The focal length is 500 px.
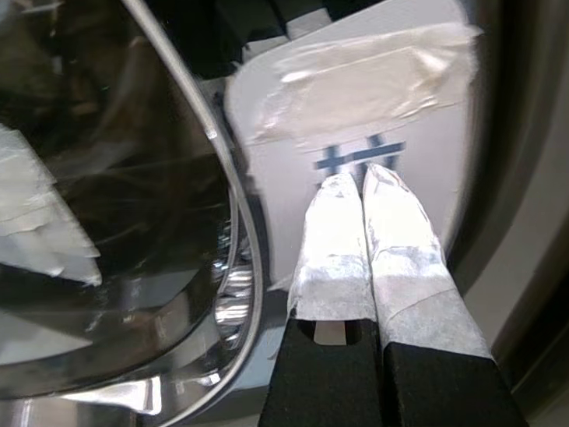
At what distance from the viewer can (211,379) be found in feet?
0.76

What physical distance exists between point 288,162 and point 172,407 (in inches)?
6.94

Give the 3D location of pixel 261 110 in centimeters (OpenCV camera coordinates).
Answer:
(-0.5, -2.1, 10.1)

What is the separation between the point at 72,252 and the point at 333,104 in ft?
0.39

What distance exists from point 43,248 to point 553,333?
265 millimetres

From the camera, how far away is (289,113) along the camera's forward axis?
0.10 meters

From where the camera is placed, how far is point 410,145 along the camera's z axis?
114 mm

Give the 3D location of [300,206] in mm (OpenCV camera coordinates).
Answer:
(4, -2, 122)

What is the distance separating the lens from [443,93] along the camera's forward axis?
10.4cm

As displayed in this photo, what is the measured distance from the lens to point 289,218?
125 millimetres

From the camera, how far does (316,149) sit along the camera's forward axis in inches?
4.35

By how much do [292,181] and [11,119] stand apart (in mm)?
83

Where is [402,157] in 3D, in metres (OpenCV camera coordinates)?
(0.027, -0.013, 0.116)

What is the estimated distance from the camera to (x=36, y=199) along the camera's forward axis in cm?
15.9

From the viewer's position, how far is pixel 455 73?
10.1cm

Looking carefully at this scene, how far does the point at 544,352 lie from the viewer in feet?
0.98
